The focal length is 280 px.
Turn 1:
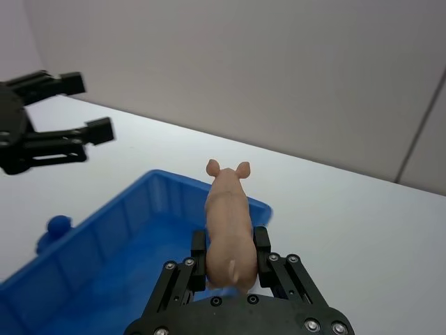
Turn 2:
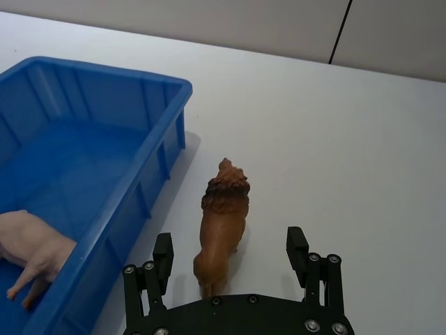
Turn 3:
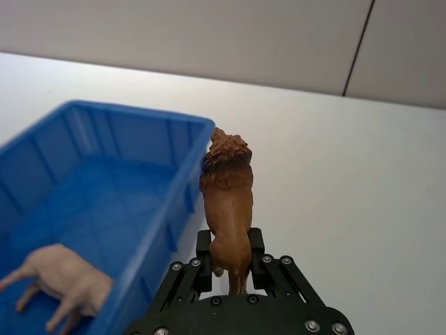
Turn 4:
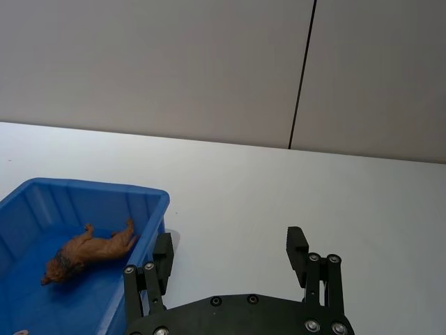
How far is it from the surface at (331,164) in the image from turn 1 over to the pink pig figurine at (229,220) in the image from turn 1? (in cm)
44 centimeters
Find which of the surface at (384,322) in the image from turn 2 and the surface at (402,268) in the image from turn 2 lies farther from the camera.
The surface at (402,268) in the image from turn 2
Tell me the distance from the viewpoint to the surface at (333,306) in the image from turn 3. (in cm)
22 centimeters
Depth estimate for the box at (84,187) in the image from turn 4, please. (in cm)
32 centimeters
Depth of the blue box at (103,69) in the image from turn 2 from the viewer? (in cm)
28 centimeters
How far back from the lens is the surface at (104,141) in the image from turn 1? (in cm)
22 centimeters
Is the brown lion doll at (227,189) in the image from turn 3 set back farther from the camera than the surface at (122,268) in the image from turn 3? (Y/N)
N
